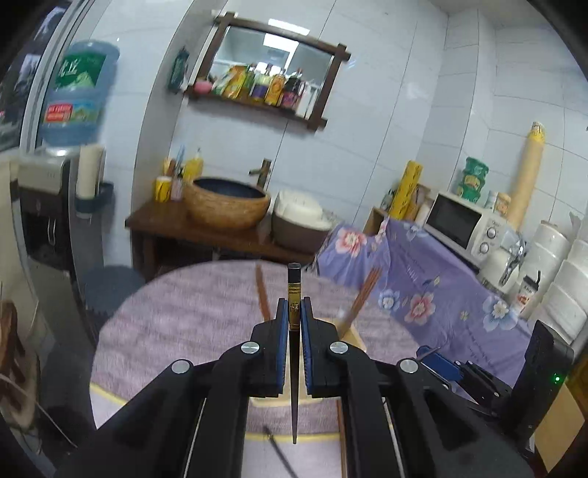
(1) Compute the norm of the vector from the table at [176, 331] to the spot at pixel [103, 259]. No need to be exact.
Solution: Approximately 0.79 metres
(2) Would you say the spot at pixel [376, 199] sits under 0.6 metres away from the camera? (yes/no)
Solution: No
(3) What's the camera's distance to the table at [176, 331]? No need to be exact.
Solution: Approximately 0.38 metres
(4) the depth at the spot at pixel [410, 303]? No need to be exact.
Solution: Approximately 0.91 metres
(5) How far is the spot at pixel [119, 350] from where the picture was taken? No need to be exact.
Solution: Approximately 0.28 metres
(6) Find the distance between the spot at pixel [443, 243] and the camera. No need to be exact.
Solution: Approximately 0.95 metres
(7) How far from the camera would you say the spot at pixel [281, 121] is? No need to be exact.
Solution: Approximately 1.08 metres
